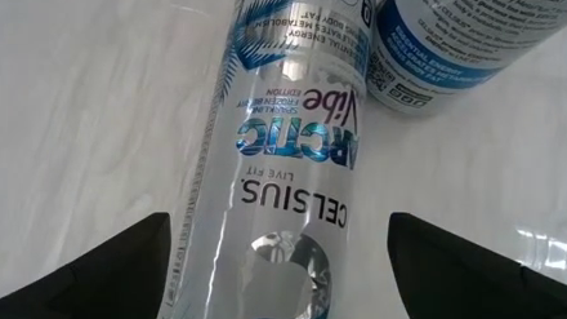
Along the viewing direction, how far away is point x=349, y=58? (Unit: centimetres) 14.3
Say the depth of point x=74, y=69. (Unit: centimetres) 17.9
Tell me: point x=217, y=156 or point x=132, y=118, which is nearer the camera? point x=217, y=156
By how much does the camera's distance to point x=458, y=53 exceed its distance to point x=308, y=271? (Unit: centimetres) 2.8
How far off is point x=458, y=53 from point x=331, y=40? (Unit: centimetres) 4.4
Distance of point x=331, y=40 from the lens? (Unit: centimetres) 14.0
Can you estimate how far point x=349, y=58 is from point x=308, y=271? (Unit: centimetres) 7.1
